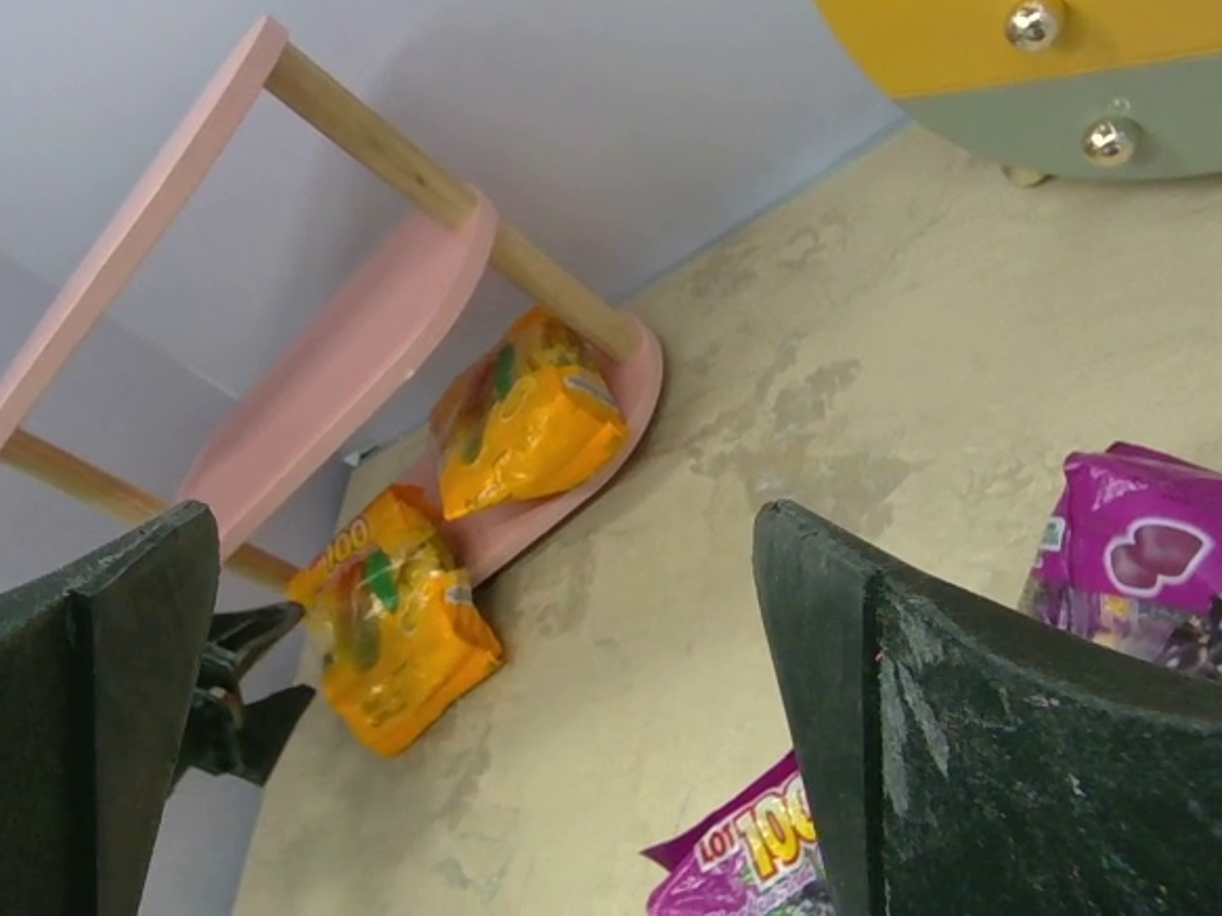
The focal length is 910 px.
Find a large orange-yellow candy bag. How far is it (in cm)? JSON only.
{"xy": [401, 631], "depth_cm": 65.8}
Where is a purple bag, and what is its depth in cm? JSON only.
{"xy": [1197, 569], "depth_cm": 27.7}
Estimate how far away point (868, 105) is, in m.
0.64
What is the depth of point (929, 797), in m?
0.09
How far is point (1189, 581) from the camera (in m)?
0.28
